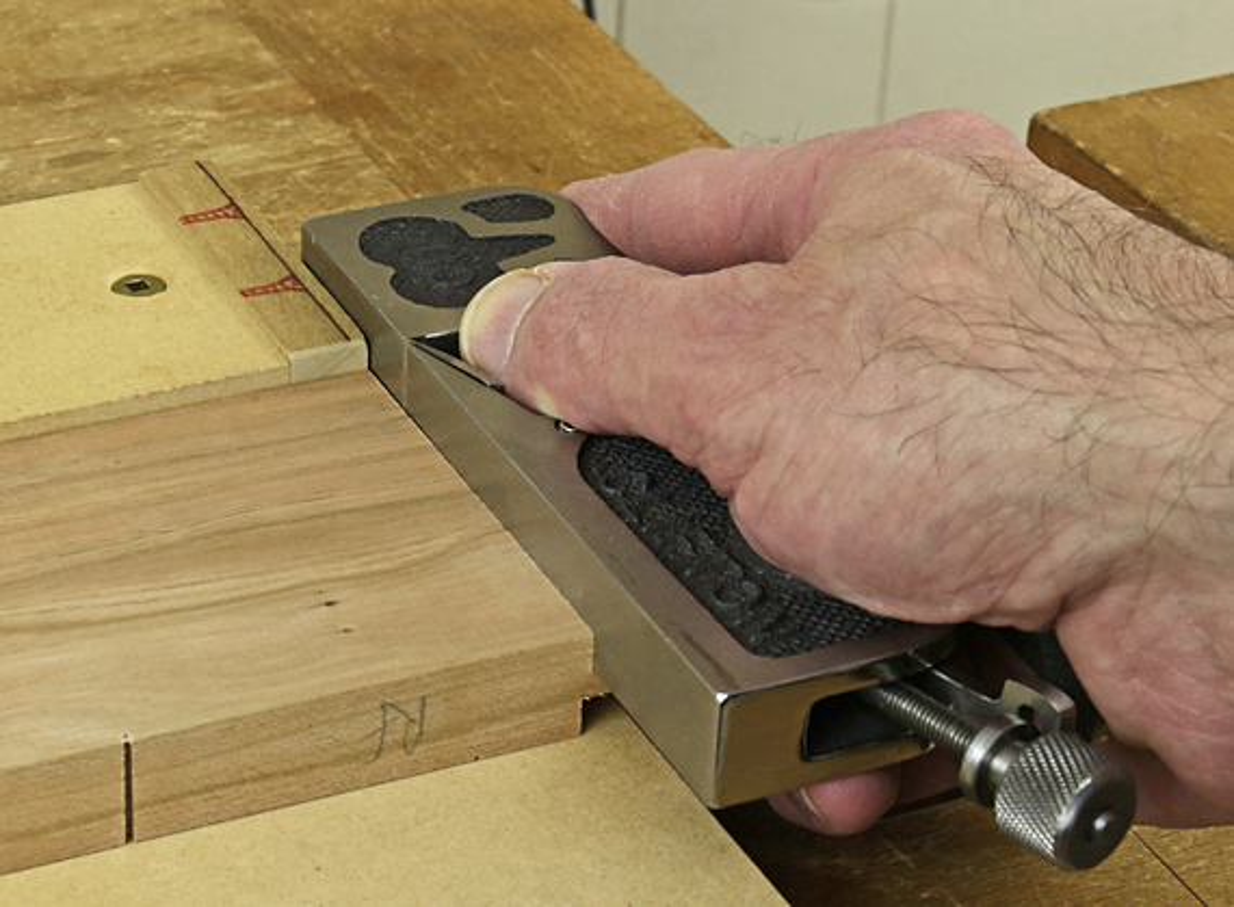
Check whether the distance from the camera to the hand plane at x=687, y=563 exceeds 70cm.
No.

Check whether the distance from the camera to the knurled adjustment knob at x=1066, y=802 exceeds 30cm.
Yes.

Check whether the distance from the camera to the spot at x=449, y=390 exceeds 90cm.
No.

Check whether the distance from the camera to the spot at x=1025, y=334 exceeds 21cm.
Yes.

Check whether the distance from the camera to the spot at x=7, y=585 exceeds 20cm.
Yes.

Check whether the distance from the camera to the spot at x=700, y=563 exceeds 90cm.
No.

